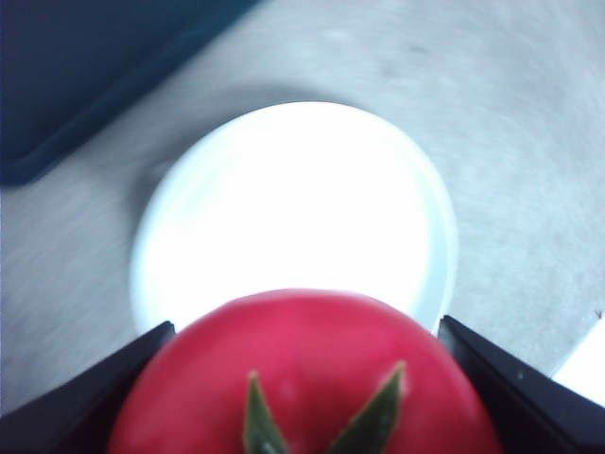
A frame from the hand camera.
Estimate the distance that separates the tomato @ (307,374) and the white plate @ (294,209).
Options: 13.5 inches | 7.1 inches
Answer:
7.1 inches
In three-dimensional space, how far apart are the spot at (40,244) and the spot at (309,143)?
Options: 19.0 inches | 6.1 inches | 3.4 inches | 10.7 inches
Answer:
6.1 inches
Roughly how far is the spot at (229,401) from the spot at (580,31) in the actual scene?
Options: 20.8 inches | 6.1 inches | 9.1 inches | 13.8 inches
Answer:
13.8 inches
